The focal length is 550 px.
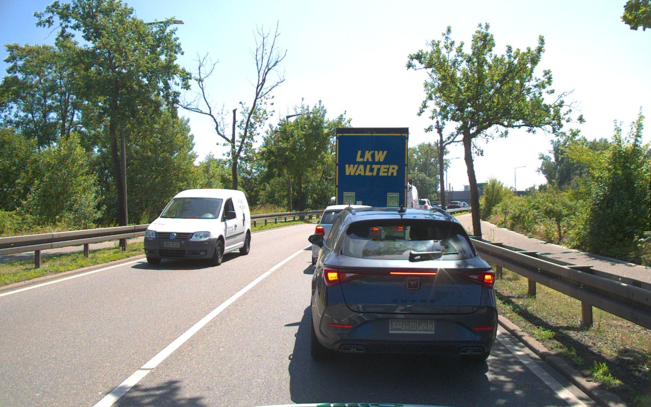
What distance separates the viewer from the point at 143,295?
8.87m

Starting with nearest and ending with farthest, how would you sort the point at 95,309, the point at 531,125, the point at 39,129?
the point at 95,309
the point at 531,125
the point at 39,129

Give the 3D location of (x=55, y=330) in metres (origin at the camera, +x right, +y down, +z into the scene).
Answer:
(-3.20, 1.45, 6.36)

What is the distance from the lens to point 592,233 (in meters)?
14.5

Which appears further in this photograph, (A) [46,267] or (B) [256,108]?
(B) [256,108]

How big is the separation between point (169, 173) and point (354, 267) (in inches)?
1060

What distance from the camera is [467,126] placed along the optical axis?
1592 centimetres

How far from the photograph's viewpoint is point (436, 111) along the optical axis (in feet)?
53.9

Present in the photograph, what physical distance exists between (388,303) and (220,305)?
166 inches

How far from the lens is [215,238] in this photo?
43.2ft

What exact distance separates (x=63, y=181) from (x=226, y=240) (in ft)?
49.7

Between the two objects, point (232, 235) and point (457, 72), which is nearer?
point (232, 235)

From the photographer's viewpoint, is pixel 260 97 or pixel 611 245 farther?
pixel 260 97

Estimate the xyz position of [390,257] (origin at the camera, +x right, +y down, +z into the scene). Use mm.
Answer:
(508, 462, 4650)

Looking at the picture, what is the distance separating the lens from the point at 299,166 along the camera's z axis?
40.1 meters

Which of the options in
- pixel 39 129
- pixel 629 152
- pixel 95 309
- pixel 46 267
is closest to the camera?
pixel 95 309

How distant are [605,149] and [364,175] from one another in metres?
7.84

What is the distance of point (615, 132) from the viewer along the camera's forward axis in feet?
46.0

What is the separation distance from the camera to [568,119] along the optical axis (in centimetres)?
1567

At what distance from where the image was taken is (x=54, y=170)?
979 inches

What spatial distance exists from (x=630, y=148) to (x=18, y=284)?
1360cm

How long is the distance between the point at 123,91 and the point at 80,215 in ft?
33.6

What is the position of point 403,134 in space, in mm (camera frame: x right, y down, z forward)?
(2555, -2203, 19235)
